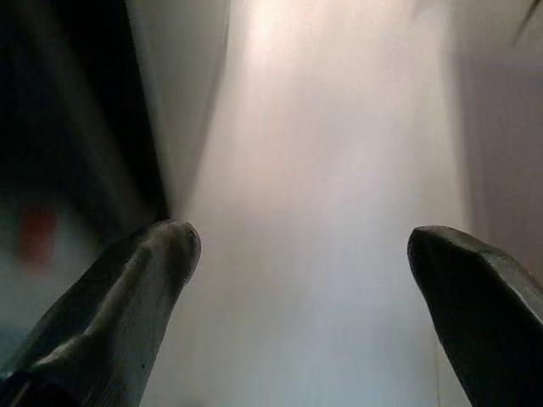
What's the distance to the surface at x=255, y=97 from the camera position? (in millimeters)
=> 842 millimeters, roughly.
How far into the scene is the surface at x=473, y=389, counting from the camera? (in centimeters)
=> Depth: 7.3 centimeters.
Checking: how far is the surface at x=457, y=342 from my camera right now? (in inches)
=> The camera is 3.2 inches from the surface at x=457, y=342.
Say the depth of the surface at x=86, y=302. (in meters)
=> 0.060 meters or so.
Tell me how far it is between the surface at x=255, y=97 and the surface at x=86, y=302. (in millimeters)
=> Approximately 829 millimeters.
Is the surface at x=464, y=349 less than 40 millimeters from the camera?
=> No
